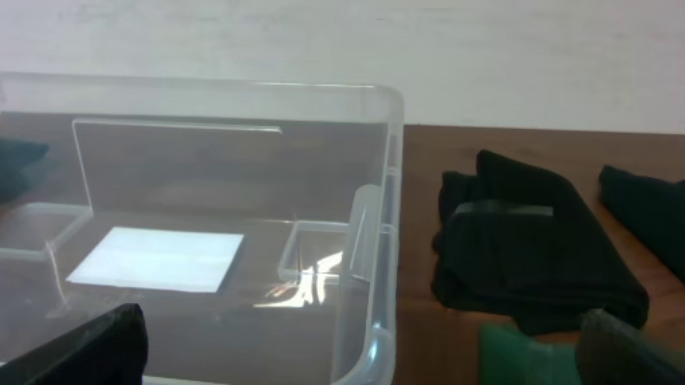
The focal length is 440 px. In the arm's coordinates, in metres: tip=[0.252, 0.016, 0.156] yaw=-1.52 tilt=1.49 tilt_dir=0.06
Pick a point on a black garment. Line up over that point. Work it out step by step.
Black garment: at (531, 266)
Going straight down, the gripper lands: below the picture
Offset right in the picture ≈ 0.114 m
Offset up in the picture ≈ 0.177 m
Picture right, in the arm's axes = (cos(yaw), sin(yaw)) = (cos(-1.52), sin(-1.52)) = (0.051, -0.999)
Picture up, in the arm's axes = (-sin(yaw), cos(yaw)) = (0.999, 0.051)
Move = offset right × picture right + offset up × picture up = 0.114 × (0.051, -0.999) + 0.177 × (0.999, 0.051) = (0.183, -0.105) m
Target = tip + move = (0.252, 0.016) + (0.183, -0.105) = (0.435, -0.089) m
Length of the move = √(0.183² + (-0.105)²) = 0.211 m
Already lined up (within 0.02 m)? 0.211 ≥ 0.02, so no
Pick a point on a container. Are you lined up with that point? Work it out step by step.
Container: at (197, 191)
Going straight down, the gripper lands: below the picture
Offset right in the picture ≈ -0.156 m
Offset up in the picture ≈ 0.274 m
Picture right, in the arm's axes = (cos(yaw), sin(yaw)) = (cos(-1.52), sin(-1.52)) = (0.051, -0.999)
Picture up, in the arm's axes = (-sin(yaw), cos(yaw)) = (0.999, 0.051)
Move = offset right × picture right + offset up × picture up = -0.156 × (0.051, -0.999) + 0.274 × (0.999, 0.051) = (0.266, 0.170) m
Target = tip + move = (0.252, 0.016) + (0.266, 0.170) = (0.518, 0.186) m
Length of the move = √(0.266² + 0.170²) = 0.316 m
Lined up (within 0.02 m)? 0.316 ≥ 0.02, so no
